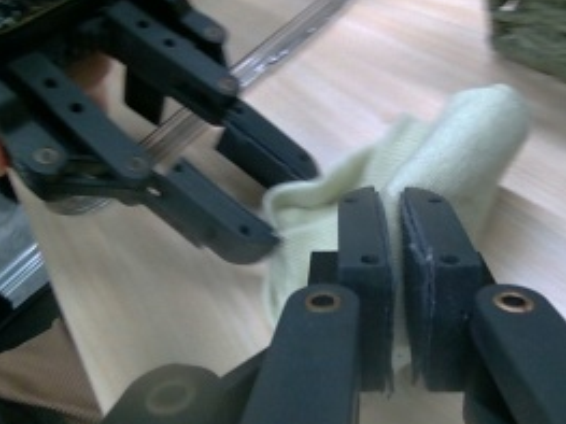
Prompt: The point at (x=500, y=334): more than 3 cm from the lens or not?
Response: Yes.

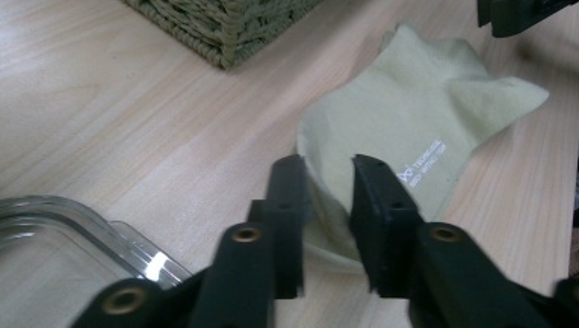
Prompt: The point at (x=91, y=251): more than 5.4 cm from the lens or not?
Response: Yes.

